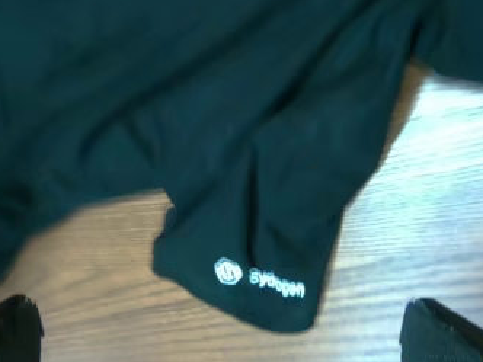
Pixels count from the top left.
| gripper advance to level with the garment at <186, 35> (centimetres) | 31.8 |
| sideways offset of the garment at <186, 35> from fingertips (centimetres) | left 2.9 |
